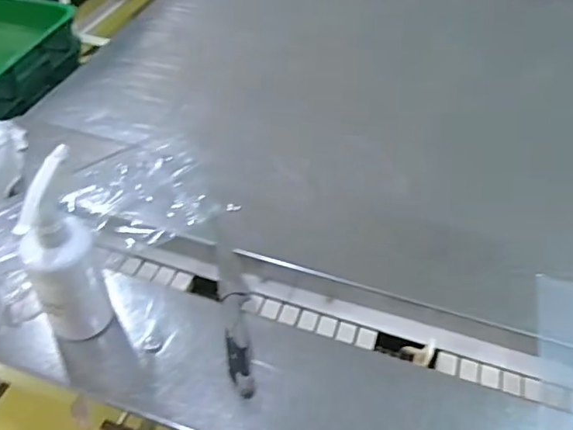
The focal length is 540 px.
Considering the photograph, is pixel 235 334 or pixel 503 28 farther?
pixel 503 28

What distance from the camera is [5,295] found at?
0.649 m

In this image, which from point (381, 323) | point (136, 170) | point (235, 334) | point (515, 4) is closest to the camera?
point (235, 334)

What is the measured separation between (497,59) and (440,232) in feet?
1.344

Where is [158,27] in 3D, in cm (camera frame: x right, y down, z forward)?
(-29.3, -42.9, 124.4)

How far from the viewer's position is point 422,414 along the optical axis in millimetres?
578

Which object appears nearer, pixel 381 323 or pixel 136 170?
pixel 381 323

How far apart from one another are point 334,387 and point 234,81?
751mm

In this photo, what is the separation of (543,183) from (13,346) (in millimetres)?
1071

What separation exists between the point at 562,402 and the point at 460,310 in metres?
0.621

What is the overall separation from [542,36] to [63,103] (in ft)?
3.254

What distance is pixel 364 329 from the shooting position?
27.22 inches

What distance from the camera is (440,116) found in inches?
49.89

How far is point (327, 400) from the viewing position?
59.1 centimetres

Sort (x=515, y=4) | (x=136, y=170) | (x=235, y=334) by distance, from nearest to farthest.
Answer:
1. (x=235, y=334)
2. (x=136, y=170)
3. (x=515, y=4)

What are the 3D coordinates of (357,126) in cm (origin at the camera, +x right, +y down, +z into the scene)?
(16.8, -21.0, 129.3)

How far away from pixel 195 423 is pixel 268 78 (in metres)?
0.811

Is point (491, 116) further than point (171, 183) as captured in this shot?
Yes

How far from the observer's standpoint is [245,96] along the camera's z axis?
1186mm

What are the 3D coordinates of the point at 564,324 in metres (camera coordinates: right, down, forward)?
(0.342, 0.135, 0.666)

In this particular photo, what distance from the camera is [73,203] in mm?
723

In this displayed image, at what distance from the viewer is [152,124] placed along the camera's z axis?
3.270 feet

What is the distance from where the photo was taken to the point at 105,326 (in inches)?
24.75
